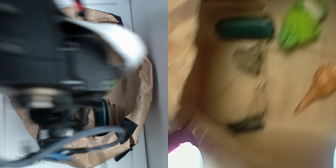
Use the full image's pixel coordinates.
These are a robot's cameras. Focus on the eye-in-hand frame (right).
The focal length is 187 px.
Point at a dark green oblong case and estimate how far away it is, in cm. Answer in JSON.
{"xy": [245, 27], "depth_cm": 22.2}
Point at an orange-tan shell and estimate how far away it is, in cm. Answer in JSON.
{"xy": [323, 85], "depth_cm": 22.2}
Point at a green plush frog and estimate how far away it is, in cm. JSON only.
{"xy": [301, 21], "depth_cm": 21.4}
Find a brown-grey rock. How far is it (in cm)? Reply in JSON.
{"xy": [249, 57], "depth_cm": 21.5}
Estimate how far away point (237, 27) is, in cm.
22.3
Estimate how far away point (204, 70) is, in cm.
24.0
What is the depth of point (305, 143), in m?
0.240
